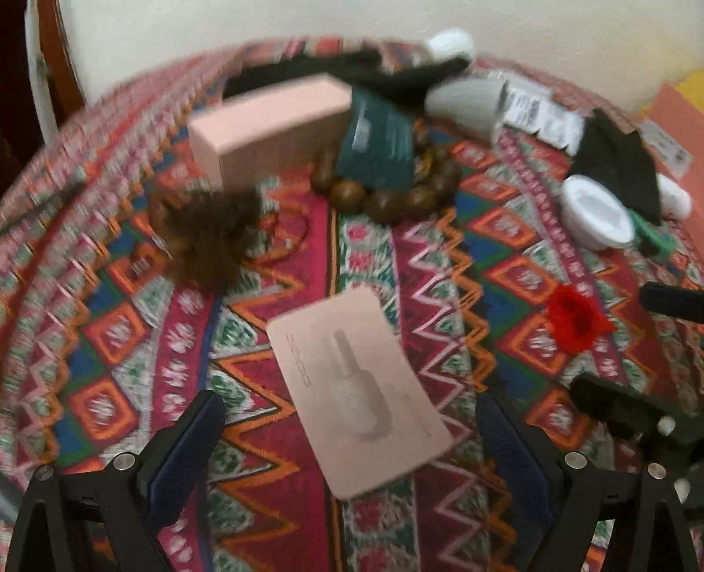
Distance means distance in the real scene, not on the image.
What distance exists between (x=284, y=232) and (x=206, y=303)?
63mm

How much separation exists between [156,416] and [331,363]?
0.094m

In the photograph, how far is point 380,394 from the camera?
0.116 meters

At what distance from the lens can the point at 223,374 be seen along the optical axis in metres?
0.117

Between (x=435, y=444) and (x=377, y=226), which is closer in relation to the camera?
(x=435, y=444)

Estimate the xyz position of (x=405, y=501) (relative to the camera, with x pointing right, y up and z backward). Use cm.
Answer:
(2.3, -8.7, -9.0)

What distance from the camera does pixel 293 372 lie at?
0.120m

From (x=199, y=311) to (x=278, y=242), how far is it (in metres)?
0.061

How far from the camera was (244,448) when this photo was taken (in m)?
0.100

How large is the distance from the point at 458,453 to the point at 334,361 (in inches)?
2.82

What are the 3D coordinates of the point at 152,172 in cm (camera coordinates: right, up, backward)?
(-20.3, 12.4, -21.0)

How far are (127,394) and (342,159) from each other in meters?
0.190

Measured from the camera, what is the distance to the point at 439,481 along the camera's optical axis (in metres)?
0.094

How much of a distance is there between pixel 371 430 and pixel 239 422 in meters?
0.058

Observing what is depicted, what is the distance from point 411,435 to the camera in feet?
0.349

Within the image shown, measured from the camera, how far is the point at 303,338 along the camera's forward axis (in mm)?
129

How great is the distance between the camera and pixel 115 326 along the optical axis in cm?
12.4

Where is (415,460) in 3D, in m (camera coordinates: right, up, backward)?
(0.028, -0.071, -0.100)

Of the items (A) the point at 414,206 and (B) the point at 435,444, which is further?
(A) the point at 414,206

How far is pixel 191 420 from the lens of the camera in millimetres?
77
